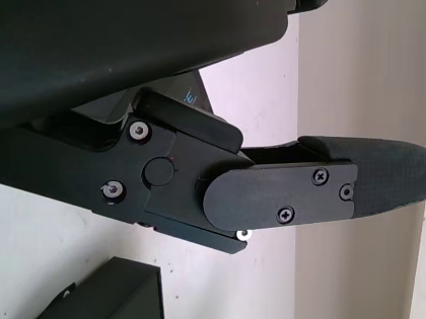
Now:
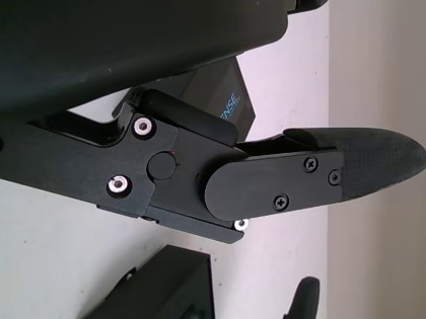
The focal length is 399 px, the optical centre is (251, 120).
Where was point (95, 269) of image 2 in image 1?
[24, 288]
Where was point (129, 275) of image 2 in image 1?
[66, 292]
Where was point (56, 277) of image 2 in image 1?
out of view
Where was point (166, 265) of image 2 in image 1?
[109, 281]
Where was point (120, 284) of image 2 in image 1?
[54, 302]
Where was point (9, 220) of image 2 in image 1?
out of view
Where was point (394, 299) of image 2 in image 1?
[361, 306]
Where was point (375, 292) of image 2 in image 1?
[343, 299]
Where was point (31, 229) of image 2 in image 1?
out of view
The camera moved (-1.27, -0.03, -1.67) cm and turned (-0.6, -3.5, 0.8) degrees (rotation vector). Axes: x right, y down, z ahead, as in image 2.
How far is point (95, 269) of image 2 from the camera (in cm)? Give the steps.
In image 1: (24, 288)
Lens distortion: small
Corrected for the turn = (24, 288) rotated by (0.6, 3.5, -0.8) degrees = (58, 281)
Disparity in x = 58 − 95 = -37 px
Pixels from centre = 58 − 251 = -193 px
Depth = (focal length × move right − pixels from centre × move ahead) / disparity = (399 × (-1.27) − (-193) × (-1.67)) / (-37) = (-506.73 − 322.31) / (-37) = -829.04 / (-37) = 22.4 cm
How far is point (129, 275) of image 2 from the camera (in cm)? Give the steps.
In image 1: (66, 292)
Lens distortion: small
Corrected for the turn = (66, 292) rotated by (0.6, 3.5, -0.8) degrees = (98, 285)
Disparity in x = 98 − 129 = -31 px
Pixels from centre = 98 − 251 = -153 px
Depth = (focal length × move right − pixels from centre × move ahead) / disparity = (399 × (-1.27) − (-153) × (-1.67)) / (-31) = (-506.73 − 255.51) / (-31) = -762.24 / (-31) = 24.6 cm
